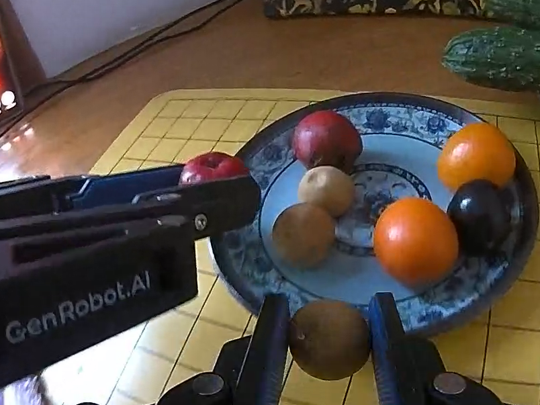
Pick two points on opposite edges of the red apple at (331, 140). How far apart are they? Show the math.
Physical size: about 3.3 cm
Edges: (292, 136), (361, 143)
Size in pixels = sqrt((361 - 292)^2 + (143 - 136)^2) = 69 px
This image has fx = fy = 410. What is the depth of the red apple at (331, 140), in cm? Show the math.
Depth = focal length * physical size / size in pixels = 410 * 3.3 / 69 = 19.6 cm
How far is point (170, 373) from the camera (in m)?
0.15
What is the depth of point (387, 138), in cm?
22.0
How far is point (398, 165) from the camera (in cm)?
20.5
